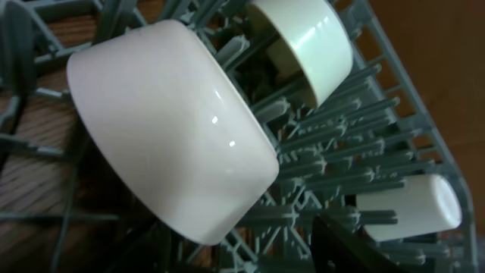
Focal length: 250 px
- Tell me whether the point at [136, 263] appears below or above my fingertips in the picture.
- Below
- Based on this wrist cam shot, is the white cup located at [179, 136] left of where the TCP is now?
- Yep
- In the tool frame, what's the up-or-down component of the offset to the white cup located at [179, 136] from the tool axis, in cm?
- Up by 3.6 centimetres
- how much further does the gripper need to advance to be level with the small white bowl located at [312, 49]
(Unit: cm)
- Approx. 13.0 centimetres
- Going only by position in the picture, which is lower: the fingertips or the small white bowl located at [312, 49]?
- The fingertips
